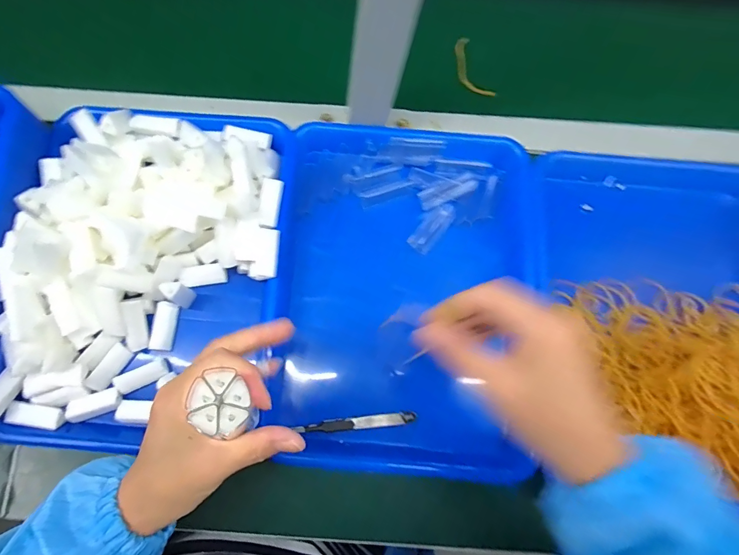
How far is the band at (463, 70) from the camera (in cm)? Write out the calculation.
Endpoints: (459, 38), (489, 97)
Real size ~ 7.8 cm
Size in pixels = sqrt((489 - 459)**2 + (97 - 38)**2) = 66 px
Focal length ~ 400 px
Distance from the camera = focal length * real size / size in pixels = 400 * 7.8 / 66 = 47.3 cm
